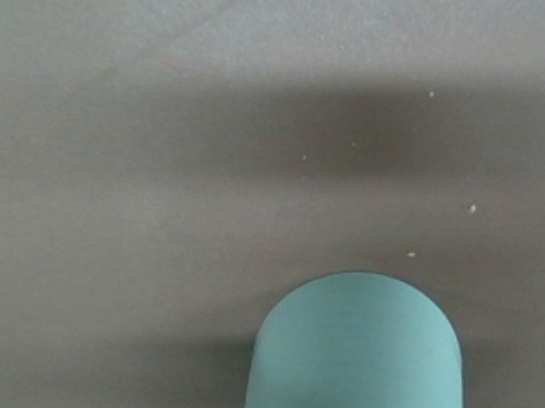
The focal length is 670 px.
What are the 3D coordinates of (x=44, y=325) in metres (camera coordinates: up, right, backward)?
(-0.043, -0.079, -0.247)

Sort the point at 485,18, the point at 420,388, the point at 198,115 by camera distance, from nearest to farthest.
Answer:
the point at 420,388
the point at 485,18
the point at 198,115

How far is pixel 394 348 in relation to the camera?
0.623ft

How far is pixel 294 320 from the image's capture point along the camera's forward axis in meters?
0.21

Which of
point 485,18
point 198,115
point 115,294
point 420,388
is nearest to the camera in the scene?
point 420,388

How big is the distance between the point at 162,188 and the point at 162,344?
0.06 metres

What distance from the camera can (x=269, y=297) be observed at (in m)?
0.23

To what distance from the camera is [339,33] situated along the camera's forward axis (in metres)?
0.21

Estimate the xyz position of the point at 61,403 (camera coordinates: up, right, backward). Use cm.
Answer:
(-7.3, -7.6, -25.5)

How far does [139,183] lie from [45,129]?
1.31 inches

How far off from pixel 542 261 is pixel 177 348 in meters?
0.13

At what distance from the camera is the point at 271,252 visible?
0.23 meters

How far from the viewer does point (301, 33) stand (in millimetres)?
210

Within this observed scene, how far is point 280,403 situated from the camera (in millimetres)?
174

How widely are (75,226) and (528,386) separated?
167mm

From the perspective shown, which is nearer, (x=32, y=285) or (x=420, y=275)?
(x=420, y=275)

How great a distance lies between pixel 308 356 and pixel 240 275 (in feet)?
0.17

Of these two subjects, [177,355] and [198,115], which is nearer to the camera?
[198,115]

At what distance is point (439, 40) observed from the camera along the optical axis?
0.668 ft

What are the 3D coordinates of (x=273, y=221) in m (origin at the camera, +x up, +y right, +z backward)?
(-0.006, 0.001, -0.226)

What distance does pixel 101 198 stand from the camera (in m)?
0.23

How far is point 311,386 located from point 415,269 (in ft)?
0.22

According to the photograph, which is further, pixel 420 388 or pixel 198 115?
pixel 198 115
